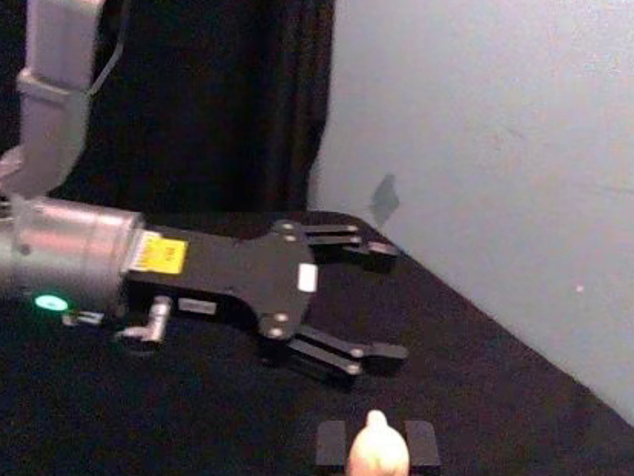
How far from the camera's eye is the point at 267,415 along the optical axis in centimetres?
42.6

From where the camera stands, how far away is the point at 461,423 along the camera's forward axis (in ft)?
1.43

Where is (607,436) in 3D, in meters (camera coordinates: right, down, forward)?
(0.215, 0.148, 0.433)

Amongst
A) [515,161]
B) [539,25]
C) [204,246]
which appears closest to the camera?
[204,246]

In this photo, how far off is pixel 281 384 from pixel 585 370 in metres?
0.26

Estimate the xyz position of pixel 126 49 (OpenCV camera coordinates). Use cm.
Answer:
(-26.3, -26.0, 85.3)

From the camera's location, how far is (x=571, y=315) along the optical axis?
51.9 cm

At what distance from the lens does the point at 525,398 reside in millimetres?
472

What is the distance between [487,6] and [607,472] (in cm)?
44.0

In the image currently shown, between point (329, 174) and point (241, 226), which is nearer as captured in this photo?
point (241, 226)

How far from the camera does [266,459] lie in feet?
1.26

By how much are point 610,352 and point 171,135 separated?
681mm

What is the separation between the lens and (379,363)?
305 millimetres

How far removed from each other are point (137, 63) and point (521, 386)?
67.4 centimetres

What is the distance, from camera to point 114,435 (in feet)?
1.28

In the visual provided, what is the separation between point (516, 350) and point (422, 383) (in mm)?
117

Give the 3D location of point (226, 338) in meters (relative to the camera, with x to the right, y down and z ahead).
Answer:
(-0.077, 0.086, 0.518)

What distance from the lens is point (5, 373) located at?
0.44 metres

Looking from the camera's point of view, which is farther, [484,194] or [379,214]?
[379,214]

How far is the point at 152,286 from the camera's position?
311mm

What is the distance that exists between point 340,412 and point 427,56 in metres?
0.44

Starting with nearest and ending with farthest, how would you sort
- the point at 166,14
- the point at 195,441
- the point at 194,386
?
1. the point at 195,441
2. the point at 194,386
3. the point at 166,14

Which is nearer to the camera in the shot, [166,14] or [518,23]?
[518,23]
